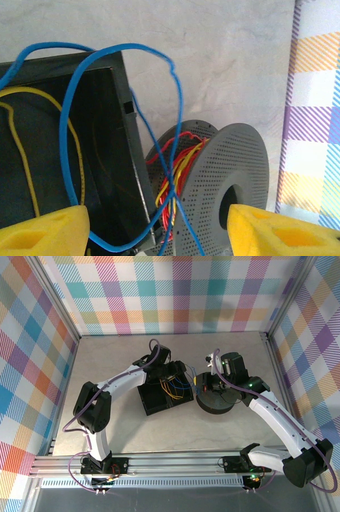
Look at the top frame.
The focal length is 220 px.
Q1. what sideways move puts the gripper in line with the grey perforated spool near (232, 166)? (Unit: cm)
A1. right 8.7

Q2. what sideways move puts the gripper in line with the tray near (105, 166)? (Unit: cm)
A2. left 4.1

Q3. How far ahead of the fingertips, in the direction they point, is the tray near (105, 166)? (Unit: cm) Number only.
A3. 8.0

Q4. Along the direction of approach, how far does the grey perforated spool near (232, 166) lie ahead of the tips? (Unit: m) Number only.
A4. 0.140

